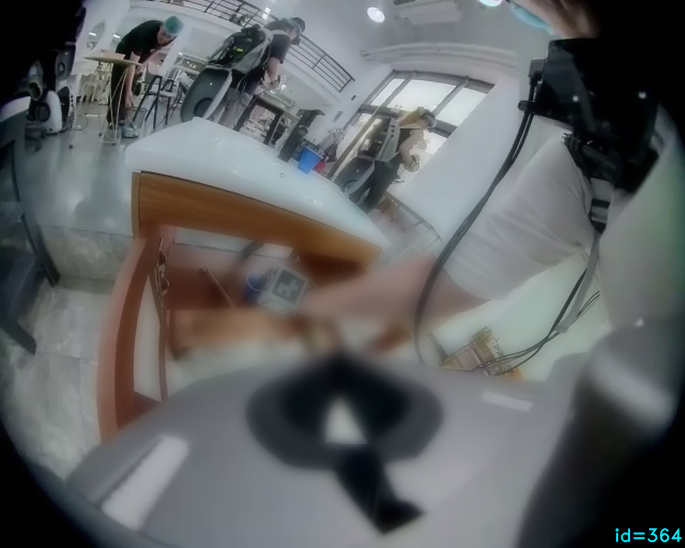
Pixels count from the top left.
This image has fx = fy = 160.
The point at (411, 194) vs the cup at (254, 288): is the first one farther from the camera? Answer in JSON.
{"answer": true}

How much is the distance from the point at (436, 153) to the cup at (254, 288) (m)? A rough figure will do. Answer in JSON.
{"answer_m": 3.1}

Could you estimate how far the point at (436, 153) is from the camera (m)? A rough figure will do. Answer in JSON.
{"answer_m": 2.0}

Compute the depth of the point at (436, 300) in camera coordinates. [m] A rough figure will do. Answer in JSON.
{"answer_m": 0.2}

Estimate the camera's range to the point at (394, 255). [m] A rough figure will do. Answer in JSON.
{"answer_m": 2.0}

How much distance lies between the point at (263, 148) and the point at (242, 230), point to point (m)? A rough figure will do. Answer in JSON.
{"answer_m": 0.4}

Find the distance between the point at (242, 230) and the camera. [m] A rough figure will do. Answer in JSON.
{"answer_m": 0.2}

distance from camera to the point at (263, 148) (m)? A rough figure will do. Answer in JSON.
{"answer_m": 0.4}

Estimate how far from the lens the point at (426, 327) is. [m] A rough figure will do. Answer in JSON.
{"answer_m": 2.1}

